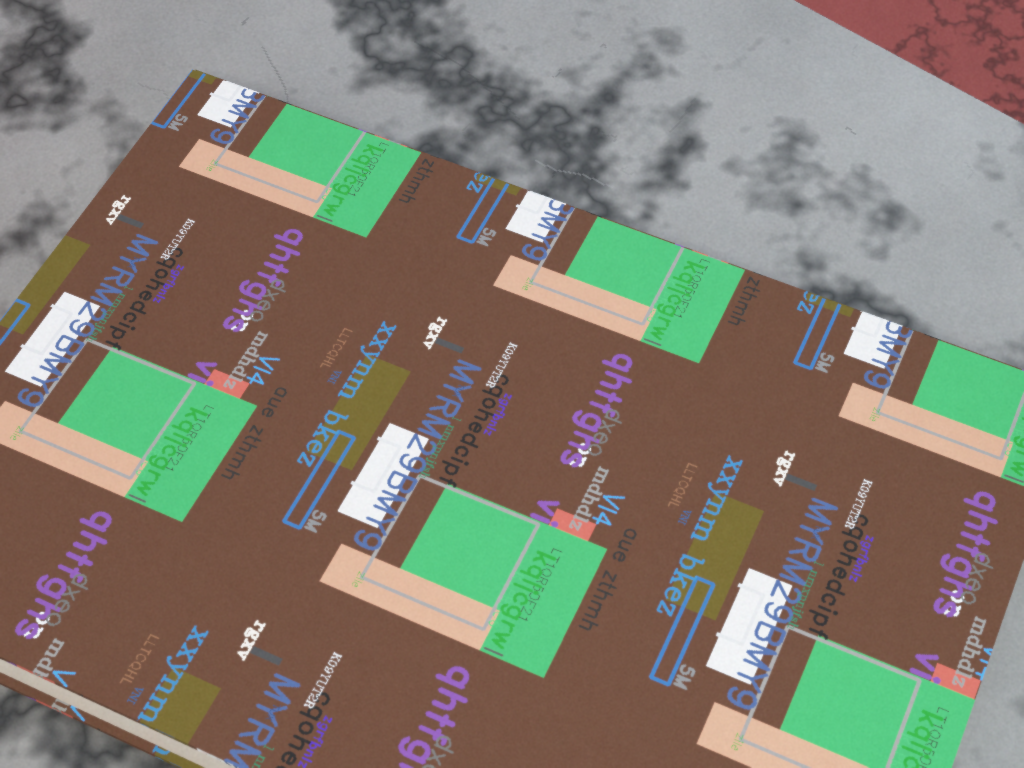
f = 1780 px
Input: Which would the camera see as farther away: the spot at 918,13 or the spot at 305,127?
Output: I think the spot at 918,13.
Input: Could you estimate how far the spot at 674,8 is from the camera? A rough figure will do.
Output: It's roughly 36 cm from the lens.
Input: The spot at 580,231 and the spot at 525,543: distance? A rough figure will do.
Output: I get 6 cm.
